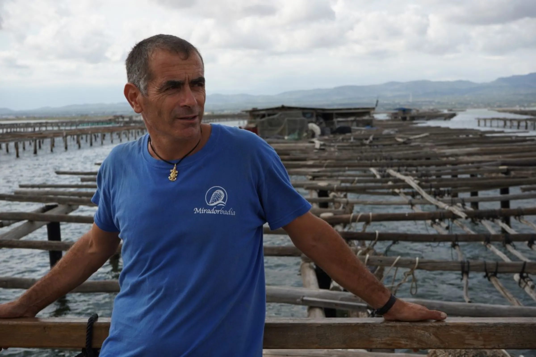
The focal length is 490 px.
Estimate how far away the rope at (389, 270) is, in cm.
529.3
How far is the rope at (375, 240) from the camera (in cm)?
613.3
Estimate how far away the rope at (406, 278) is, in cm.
501.2
